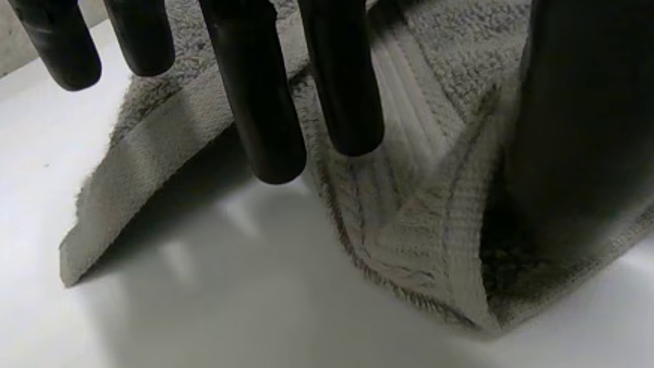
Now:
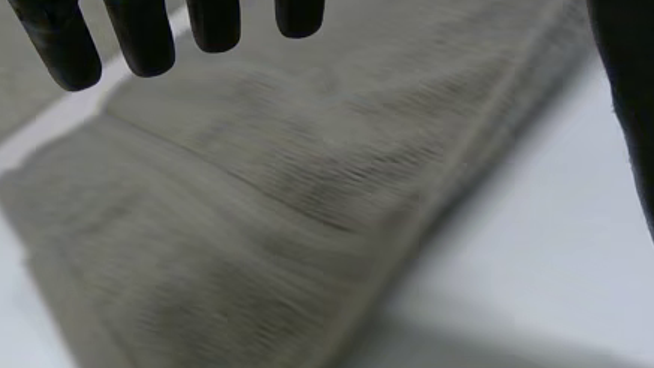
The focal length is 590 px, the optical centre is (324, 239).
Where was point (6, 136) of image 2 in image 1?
[32, 57]
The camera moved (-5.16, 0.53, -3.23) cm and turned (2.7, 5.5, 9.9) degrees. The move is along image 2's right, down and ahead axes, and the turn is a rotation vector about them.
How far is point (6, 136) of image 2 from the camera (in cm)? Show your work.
Same point in image 1: (32, 57)
Lens distortion: small
Corrected for the turn = (32, 57) rotated by (-2.7, -5.5, -9.9) degrees = (-65, 137)
Parallax in x = -65 - 6 = -71 px
Pixels from centre = -65 - 324 = -389 px
Depth = (focal length * move right - pixels from centre * move ahead) / parallax = (590 * (-5.16) - (-389) * (-3.23)) / (-71) = (-3044.4 - 1256.47) / (-71) = -4300.87 / (-71) = 60.6 cm
